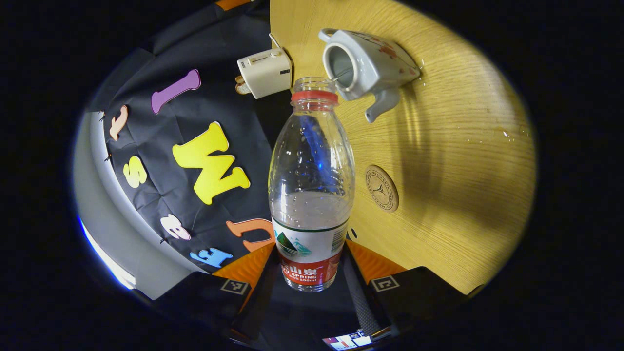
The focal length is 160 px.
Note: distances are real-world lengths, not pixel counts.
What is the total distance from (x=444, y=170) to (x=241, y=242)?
887 mm

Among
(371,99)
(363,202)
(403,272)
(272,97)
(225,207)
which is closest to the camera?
(403,272)

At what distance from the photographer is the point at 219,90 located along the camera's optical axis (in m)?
0.472

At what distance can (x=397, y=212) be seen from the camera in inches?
10.54

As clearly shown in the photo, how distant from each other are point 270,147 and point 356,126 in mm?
400

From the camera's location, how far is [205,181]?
598 millimetres

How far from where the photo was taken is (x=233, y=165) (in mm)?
597

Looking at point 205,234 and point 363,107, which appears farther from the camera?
point 205,234

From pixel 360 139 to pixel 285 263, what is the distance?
27.8 centimetres

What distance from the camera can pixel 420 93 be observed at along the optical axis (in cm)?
10.8

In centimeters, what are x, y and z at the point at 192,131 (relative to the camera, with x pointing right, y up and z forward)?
(-51.8, 24.2, 50.9)

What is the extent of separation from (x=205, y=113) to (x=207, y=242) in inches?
30.87

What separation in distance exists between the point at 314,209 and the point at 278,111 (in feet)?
1.924

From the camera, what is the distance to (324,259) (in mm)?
104

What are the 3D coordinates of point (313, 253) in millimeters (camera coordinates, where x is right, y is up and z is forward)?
(2, -59, 100)

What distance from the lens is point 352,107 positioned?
0.256 m

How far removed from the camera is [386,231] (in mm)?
339

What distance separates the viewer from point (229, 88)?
18.91 inches

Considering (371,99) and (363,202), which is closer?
(371,99)

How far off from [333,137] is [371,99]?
0.172 m

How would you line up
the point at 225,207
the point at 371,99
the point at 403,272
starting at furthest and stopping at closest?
the point at 225,207 → the point at 371,99 → the point at 403,272

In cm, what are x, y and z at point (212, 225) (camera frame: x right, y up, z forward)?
(-52.1, -27.8, 67.9)
